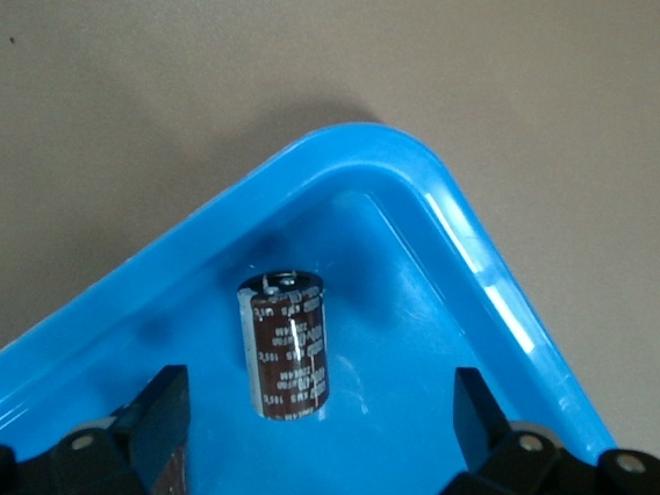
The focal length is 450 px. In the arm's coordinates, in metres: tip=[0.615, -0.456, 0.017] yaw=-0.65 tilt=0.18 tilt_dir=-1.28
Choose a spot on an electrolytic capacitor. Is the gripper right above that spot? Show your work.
Electrolytic capacitor: pixel (285, 343)
Going straight down, the gripper lands at: (321, 391)
Gap right in the picture ≈ -0.012 m
Gap up in the picture ≈ 0.024 m
Picture right, in the arm's axes = (cos(yaw), sin(yaw)) = (cos(-0.65), sin(-0.65)) = (0.796, -0.605)
Picture up, in the arm's axes = (-sin(yaw), cos(yaw)) = (0.605, 0.796)
Move = gap right × picture right + gap up × picture up = -0.012 × (0.796, -0.605) + 0.024 × (0.605, 0.796) = (0.005, 0.026) m
New position = tip + move = (0.615, -0.456) + (0.005, 0.026) = (0.620, -0.430) m
Distance to move = √(0.005² + 0.026²) = 0.026 m
Lined up (within 0.02 m)? 0.026 ≥ 0.02, so no
